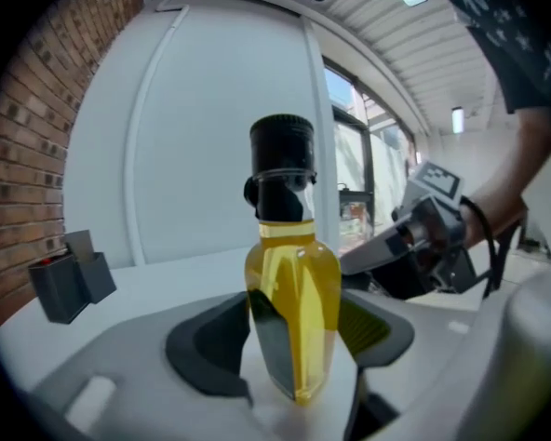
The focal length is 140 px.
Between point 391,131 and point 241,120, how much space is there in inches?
94.59

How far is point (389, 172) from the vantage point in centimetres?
153.6

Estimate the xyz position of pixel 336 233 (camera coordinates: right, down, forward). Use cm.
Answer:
(33.5, 6.9, 72.6)

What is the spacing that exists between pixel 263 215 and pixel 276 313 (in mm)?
68

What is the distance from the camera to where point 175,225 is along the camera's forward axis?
461 millimetres

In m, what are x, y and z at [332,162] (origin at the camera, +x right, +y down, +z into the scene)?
(0.304, -0.315, 0.685)

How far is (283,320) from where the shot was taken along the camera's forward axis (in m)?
0.086

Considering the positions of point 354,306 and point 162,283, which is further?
point 162,283

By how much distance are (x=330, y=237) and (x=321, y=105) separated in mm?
751

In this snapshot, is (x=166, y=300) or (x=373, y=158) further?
(x=373, y=158)

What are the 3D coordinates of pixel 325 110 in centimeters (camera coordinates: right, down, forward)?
(27.2, -63.1, 64.8)

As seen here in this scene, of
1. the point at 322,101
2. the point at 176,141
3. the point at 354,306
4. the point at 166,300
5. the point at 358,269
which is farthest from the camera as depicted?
the point at 322,101

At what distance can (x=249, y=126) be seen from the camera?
540mm

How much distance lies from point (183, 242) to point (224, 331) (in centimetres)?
51.1

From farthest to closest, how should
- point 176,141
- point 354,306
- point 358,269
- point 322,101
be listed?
point 322,101 → point 176,141 → point 358,269 → point 354,306

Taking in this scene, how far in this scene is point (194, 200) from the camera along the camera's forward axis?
483 mm

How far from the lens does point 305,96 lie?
0.630 meters

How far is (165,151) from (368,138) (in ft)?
5.573

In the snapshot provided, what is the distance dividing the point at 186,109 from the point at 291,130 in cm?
64.9

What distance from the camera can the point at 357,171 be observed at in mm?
1242

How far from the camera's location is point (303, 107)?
631 millimetres

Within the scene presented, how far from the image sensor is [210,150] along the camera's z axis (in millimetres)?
491

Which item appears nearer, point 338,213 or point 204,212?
point 204,212
